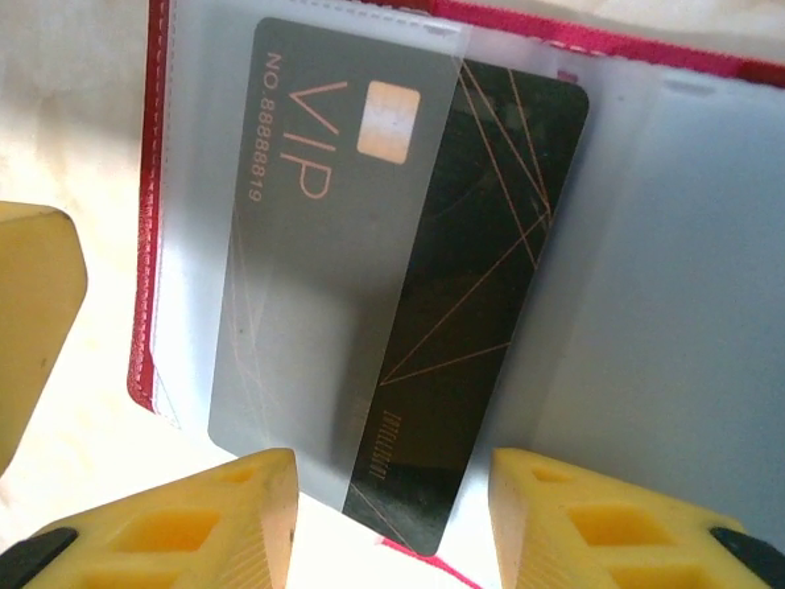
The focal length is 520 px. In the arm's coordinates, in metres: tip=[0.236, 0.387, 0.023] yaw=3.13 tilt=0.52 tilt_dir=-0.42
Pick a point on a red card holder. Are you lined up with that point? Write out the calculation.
Red card holder: at (151, 285)
Spot straight below the gripper: (402, 463)
Error right in the picture: about -0.062 m
Error up in the picture: about 0.027 m
Picture right, in the arm's axes = (cos(yaw), sin(yaw)) = (cos(3.13), sin(3.13)) = (-1.000, 0.012)
Picture up, in the arm's axes = (-sin(yaw), cos(yaw)) = (-0.012, -1.000)
Move = error right * picture right + error up * picture up = -0.062 * (-1.000, 0.012) + 0.027 * (-0.012, -1.000) = (0.062, -0.028) m
Target = tip + move = (0.236, 0.387) + (0.062, -0.028) = (0.298, 0.359) m
Distance to move = sqrt(0.062^2 + (-0.028)^2) = 0.068 m
Lined up (within 0.02 m)? 0.068 >= 0.02, so no
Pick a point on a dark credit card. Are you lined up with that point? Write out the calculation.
Dark credit card: at (496, 259)
Spot straight below the gripper: (402, 463)
Error right in the picture: about 0.016 m
Error up in the picture: about 0.040 m
Picture right, in the arm's axes = (cos(yaw), sin(yaw)) = (cos(3.13), sin(3.13)) = (-1.000, 0.012)
Picture up, in the arm's axes = (-sin(yaw), cos(yaw)) = (-0.012, -1.000)
Move = error right * picture right + error up * picture up = 0.016 * (-1.000, 0.012) + 0.040 * (-0.012, -1.000) = (-0.016, -0.040) m
Target = tip + move = (0.236, 0.387) + (-0.016, -0.040) = (0.220, 0.347) m
Distance to move = sqrt((-0.016)^2 + (-0.040)^2) = 0.043 m
Lined up (within 0.02 m)? 0.043 >= 0.02, so no
